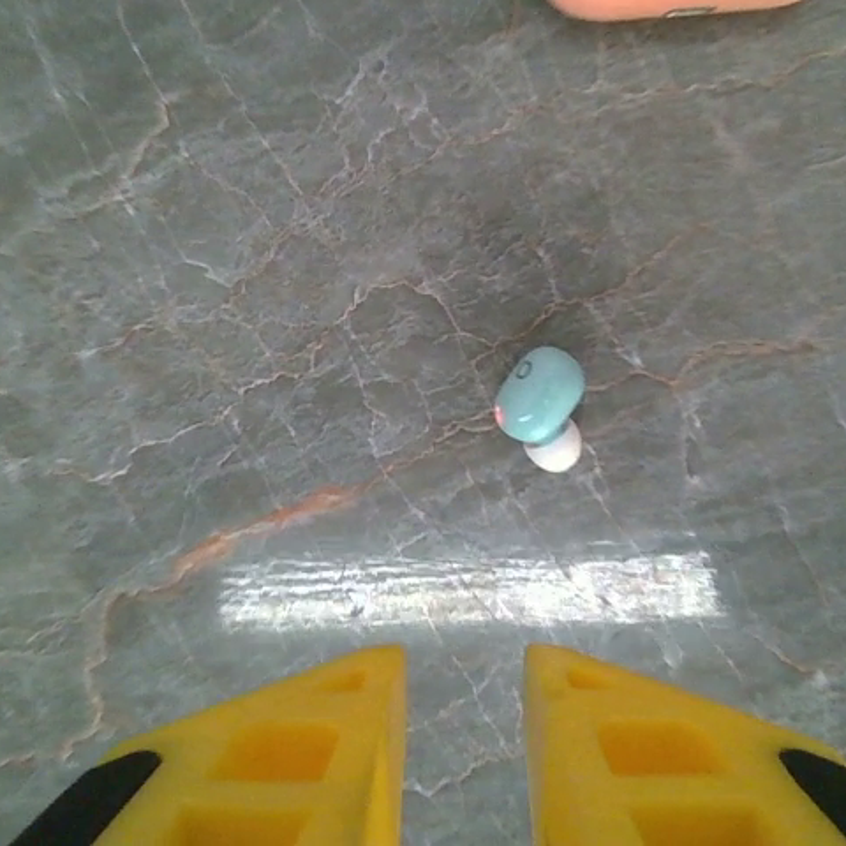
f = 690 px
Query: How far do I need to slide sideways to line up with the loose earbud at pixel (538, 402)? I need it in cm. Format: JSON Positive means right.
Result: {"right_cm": 1.5}
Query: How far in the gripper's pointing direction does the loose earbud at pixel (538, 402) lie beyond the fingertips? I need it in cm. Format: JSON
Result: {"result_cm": 6.2}
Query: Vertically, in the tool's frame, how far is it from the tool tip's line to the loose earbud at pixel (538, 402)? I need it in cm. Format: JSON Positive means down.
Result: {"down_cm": -1.2}
